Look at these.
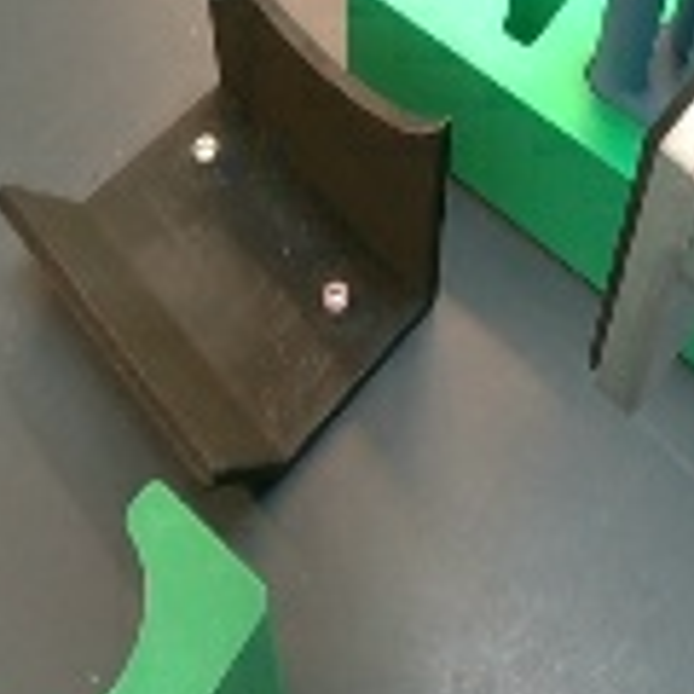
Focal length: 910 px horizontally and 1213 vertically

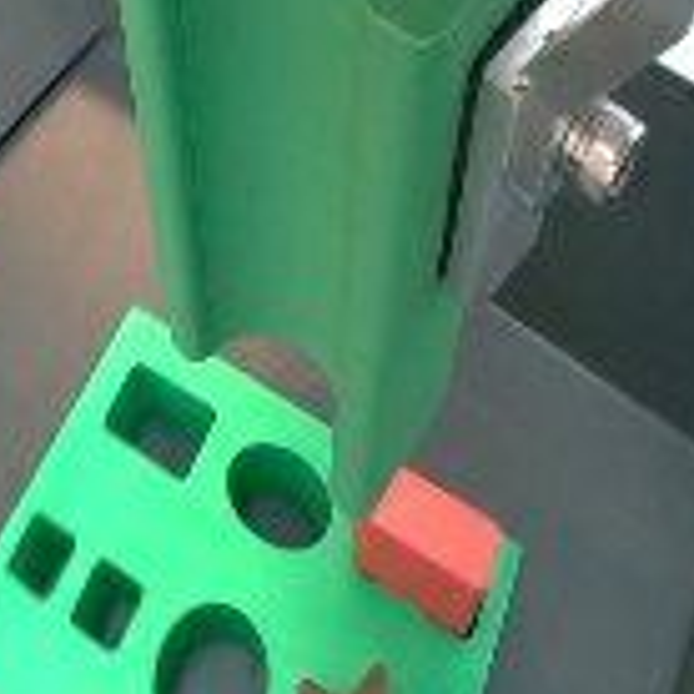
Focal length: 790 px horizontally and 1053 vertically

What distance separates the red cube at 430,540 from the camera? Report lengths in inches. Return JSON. {"estimate_in": 13.4}
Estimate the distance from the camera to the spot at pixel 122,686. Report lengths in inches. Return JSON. {"estimate_in": 14.2}
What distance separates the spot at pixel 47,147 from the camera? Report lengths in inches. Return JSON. {"estimate_in": 21.3}
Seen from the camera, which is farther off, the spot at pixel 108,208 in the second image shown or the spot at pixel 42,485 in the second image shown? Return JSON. {"estimate": "spot at pixel 108,208 in the second image shown"}
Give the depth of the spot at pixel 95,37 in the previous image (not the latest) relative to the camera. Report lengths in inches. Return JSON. {"estimate_in": 15.8}
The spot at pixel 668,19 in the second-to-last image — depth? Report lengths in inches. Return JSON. {"estimate_in": 13.2}
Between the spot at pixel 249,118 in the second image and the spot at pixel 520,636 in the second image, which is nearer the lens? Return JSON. {"estimate": "spot at pixel 249,118 in the second image"}
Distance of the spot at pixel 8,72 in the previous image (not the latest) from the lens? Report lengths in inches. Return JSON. {"estimate_in": 15.5}
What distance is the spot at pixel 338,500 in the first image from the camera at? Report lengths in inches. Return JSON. {"estimate_in": 12.2}
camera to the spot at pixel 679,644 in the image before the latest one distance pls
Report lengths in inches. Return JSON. {"estimate_in": 11.3}
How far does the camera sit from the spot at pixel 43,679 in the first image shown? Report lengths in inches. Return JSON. {"estimate_in": 11.3}
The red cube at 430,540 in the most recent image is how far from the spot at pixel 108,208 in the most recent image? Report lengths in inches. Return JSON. {"estimate_in": 11.8}
